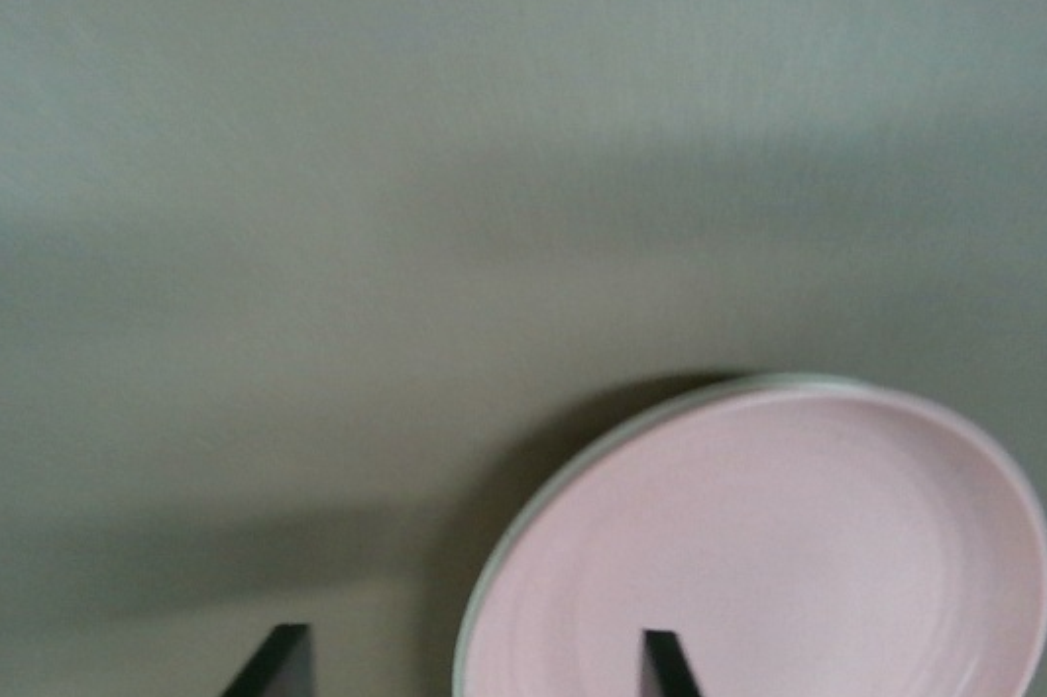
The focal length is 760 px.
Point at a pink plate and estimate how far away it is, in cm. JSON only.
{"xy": [837, 542], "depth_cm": 25.4}
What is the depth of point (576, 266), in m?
0.22
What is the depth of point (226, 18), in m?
0.19
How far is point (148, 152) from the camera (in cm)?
19.3
